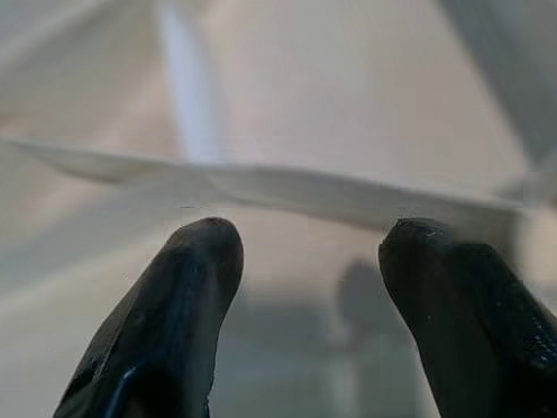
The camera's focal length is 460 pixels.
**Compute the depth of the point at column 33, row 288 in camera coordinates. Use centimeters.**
16

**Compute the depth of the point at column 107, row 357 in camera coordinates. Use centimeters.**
6

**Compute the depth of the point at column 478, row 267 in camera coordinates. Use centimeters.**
7

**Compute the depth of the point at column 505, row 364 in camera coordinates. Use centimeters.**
6

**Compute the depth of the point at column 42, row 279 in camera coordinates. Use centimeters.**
16

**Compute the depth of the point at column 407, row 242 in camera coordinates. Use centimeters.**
9

